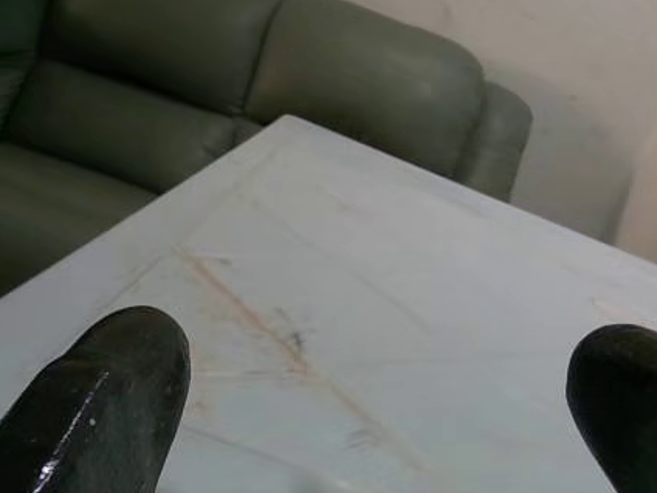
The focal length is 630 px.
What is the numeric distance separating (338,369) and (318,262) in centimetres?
13.3

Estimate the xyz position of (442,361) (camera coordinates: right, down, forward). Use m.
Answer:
(0.062, 0.064, 0.339)

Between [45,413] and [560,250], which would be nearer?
[45,413]

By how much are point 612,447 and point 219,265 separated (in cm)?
28.0

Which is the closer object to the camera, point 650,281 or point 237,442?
point 237,442

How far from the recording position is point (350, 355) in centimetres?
30.4

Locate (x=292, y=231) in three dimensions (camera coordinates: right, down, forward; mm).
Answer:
(-26, -10, 452)

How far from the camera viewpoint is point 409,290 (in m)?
0.428

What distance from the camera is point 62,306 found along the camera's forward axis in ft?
0.828

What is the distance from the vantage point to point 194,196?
17.59 inches

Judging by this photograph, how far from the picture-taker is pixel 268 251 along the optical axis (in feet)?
1.296

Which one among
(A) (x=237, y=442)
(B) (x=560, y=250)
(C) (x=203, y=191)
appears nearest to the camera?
(A) (x=237, y=442)

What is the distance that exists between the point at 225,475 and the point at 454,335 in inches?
8.51

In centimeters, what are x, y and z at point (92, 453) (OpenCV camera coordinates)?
(-2.5, 2.2, 6.5)

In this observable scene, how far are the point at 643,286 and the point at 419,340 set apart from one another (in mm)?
501

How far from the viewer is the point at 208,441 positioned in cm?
20.7

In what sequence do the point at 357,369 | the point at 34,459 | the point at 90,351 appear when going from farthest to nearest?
the point at 357,369
the point at 90,351
the point at 34,459

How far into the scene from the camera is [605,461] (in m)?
0.092

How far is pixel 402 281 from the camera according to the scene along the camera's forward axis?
1.443 feet

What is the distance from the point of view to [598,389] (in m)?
0.093

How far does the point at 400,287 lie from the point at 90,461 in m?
0.368

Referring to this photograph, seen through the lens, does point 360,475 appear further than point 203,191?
No

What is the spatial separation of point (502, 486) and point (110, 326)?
20.6cm
